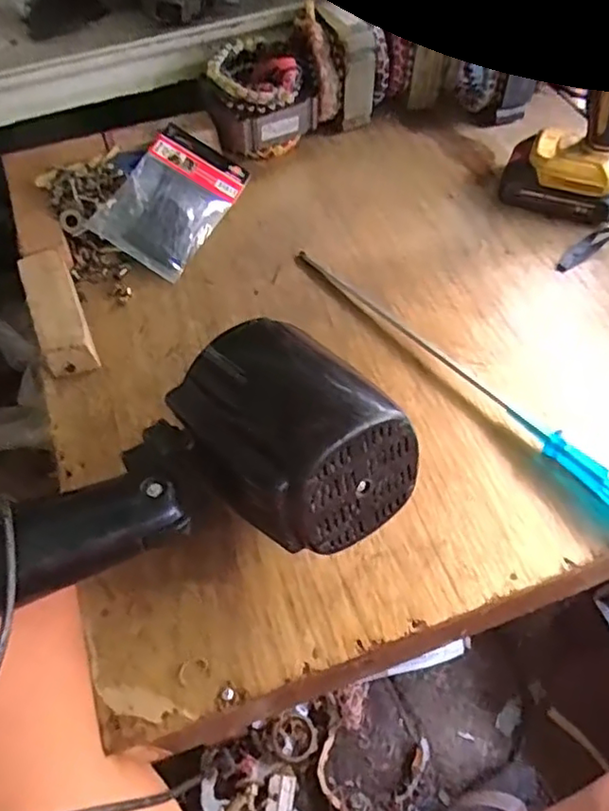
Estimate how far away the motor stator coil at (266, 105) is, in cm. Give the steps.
Opposite edges: (257, 36), (257, 159)
True size ≈ 13.4 cm
Apparent size = 159 - 36 = 123 px
Focal length ≈ 620 px
Distance from the camera = focal length · true size / apparent size = 620 · 13.4 / 123 = 67.5 cm
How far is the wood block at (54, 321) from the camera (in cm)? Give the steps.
Opposite edges: (36, 252), (77, 374)
True size ≈ 11.5 cm
Apparent size = √((77 - 36)² + (374 - 252)²) = 129 px
Distance from the camera = focal length · true size / apparent size = 620 · 11.5 / 129 = 55.3 cm
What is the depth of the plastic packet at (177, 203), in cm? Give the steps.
Opposite edges: (210, 147), (128, 256)
True size ≈ 14.0 cm
Apparent size = √((210 - 128)² + (256 - 147)²) = 136 px
Distance from the camera = focal length · true size / apparent size = 620 · 14.0 / 136 = 63.8 cm
